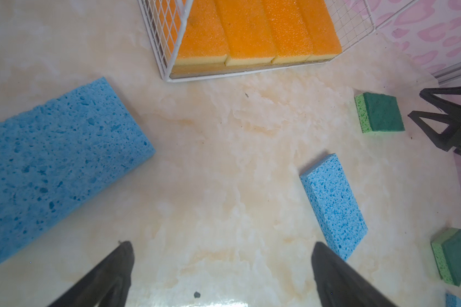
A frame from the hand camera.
Robot, how far forward along the gripper's pointing direction is the green sponge at (379, 112) from your fingertips? No need to be exact. Say it as you would aloud.
Answer: twenty-seven centimetres
Looking down the gripper's axis, how far ahead of the tips is the blue sponge at (41, 161)? No need to be exact. Say it as you would aloud.
Answer: six centimetres
Along the direction of approach, how far does the orange sponge at (292, 41) lie ahead of the tips? No need to be exact. Say it as you would aloud.
Answer: twenty-three centimetres
sideways move needed to align with the blue sponge at (41, 161)? No need to be exact. Say it as you would aloud.
Answer: left thirteen centimetres
Q: in the end effector's frame, how should the end effector translate to align with the orange sponge at (292, 41)? No need to be exact. Say it as you would aloud.
Answer: right ten centimetres, up ten centimetres
Estimate the vertical offset, in the gripper frame, from the end-effector axis to the blue sponge at (41, 161). No need to be exact. Say it as you would aloud.
Answer: up two centimetres
How far do I need to slide sideways to line up with the green sponge at (379, 112)? No need to be exact. Say it as you would aloud.
Answer: right thirty centimetres
